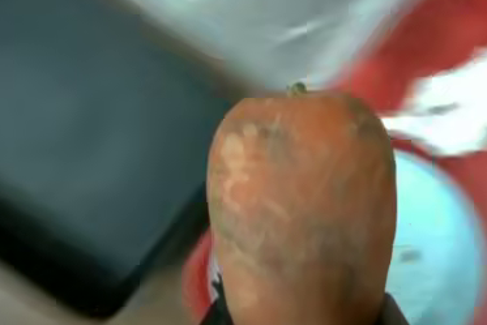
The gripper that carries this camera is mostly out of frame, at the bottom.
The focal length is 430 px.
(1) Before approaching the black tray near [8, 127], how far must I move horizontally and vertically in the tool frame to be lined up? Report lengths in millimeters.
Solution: It's 205 millimeters to the left and 30 millimeters down.
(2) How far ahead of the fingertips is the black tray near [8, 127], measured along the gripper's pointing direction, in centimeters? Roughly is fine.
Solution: 20 centimeters.
